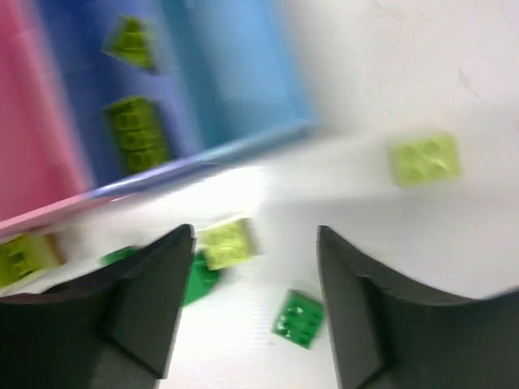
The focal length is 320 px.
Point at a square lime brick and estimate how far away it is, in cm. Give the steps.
Pixel: (228, 242)
Endpoints: (205, 250), (251, 238)
Apparent span = sqrt((251 - 205)^2 + (250 - 238)^2) = 48 px
True span: about 3.8 cm
Distance = focal length * true span / apparent span = 320 * 3.8 / 48 = 25.3 cm
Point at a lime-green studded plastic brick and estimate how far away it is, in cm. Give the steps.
Pixel: (430, 160)
Endpoints: (421, 139), (430, 181)
Apparent span = sqrt((430 - 421)^2 + (181 - 139)^2) = 43 px
True span: about 3.0 cm
Distance = focal length * true span / apparent span = 320 * 3.0 / 43 = 22.3 cm
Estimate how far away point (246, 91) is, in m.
0.25
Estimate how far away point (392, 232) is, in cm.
24.8
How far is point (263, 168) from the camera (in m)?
0.26
